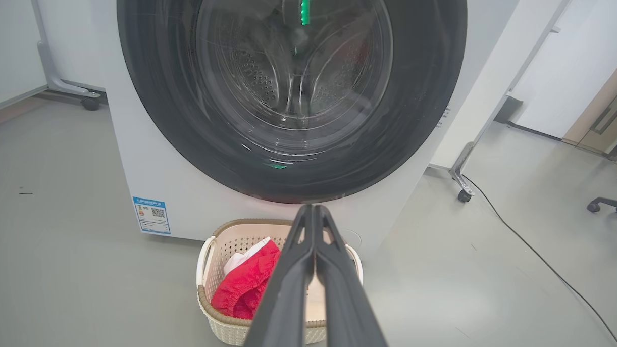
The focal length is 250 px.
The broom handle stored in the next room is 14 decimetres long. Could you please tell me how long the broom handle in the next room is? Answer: The broom handle is 14 decimetres long.
Say the depth of the door located at (431, 92). No need to be exact. Tell me briefly. Answer: Approximately 35 centimetres.
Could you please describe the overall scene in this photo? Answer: A white front-loading washing machine with a dark round door stands on a smooth grey floor. In front of it is a beige laundry basket holding red and white fabric, with a dark gripper reaching over it. A thin cable and some wheeled furniture legs can be seen off to the sides.
Camera distance of the surface at (77, 234)? No need to be exact. Tell me briefly. Answer: 55 centimetres or so.
how far apart the door located at (431, 92) and the surface at (501, 96)
No need to be exact. Tell me briefly. Answer: Straight line: 90 centimetres.
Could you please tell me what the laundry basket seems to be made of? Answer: The basket seems to be made of plastic.
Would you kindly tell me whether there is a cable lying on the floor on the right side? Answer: Yes, there is.
